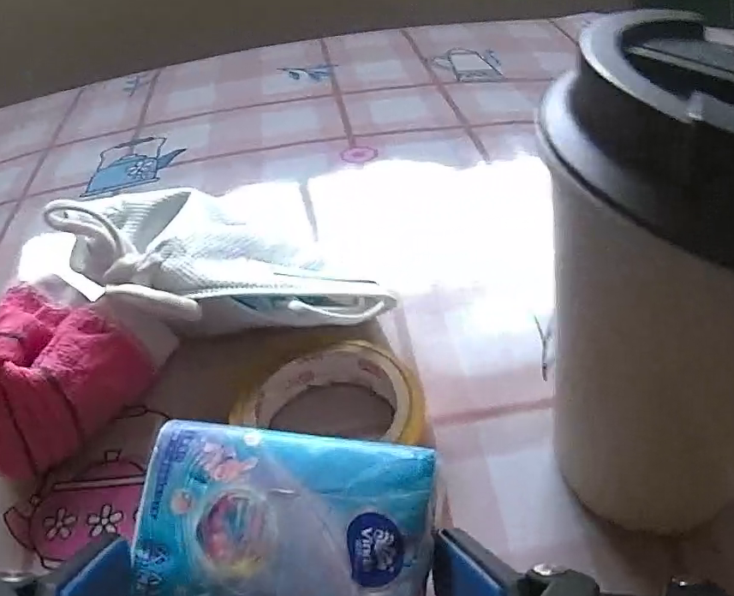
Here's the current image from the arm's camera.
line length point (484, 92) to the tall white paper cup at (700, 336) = 311 mm
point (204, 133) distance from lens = 365 mm
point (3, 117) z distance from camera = 447 mm
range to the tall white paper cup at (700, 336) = 100 mm
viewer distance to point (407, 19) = 1043 mm
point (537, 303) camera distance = 236 mm
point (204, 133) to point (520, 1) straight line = 909 mm
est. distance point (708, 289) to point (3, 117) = 518 mm
